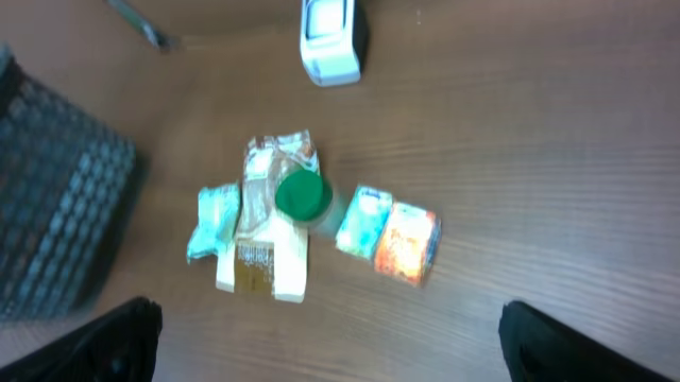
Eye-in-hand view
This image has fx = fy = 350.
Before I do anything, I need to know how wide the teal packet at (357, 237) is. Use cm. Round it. 5cm
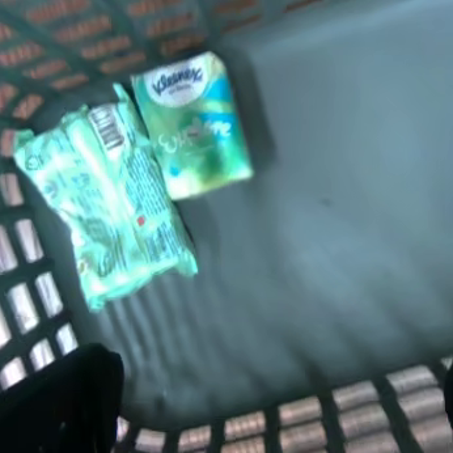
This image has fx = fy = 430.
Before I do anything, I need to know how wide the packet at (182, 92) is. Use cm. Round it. 5cm
